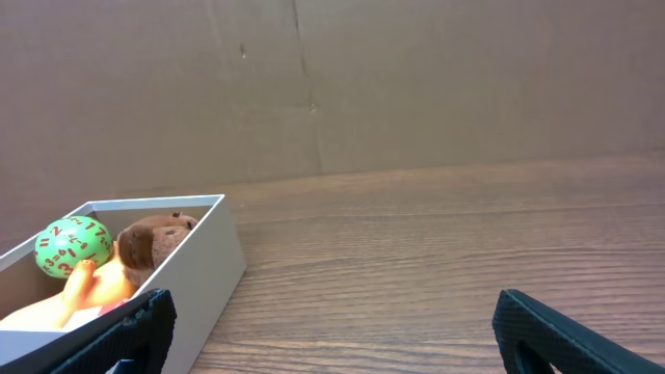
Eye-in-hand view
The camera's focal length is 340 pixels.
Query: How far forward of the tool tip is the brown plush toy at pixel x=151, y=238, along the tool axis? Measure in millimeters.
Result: 187 mm.
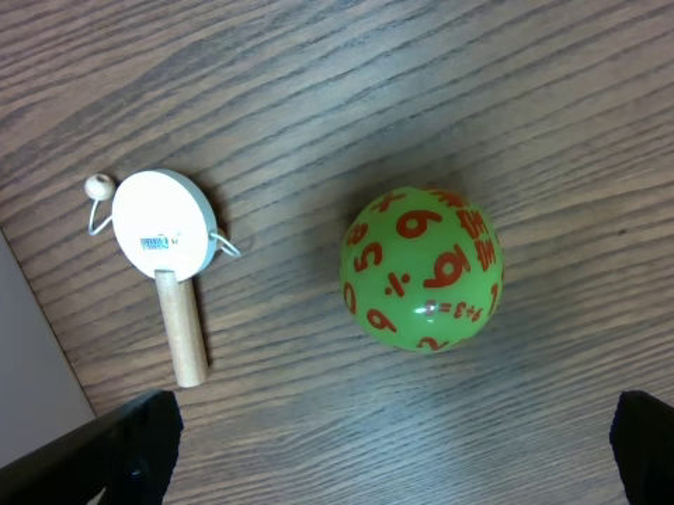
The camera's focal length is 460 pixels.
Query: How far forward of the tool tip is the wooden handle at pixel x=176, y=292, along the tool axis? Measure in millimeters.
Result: 107 mm.
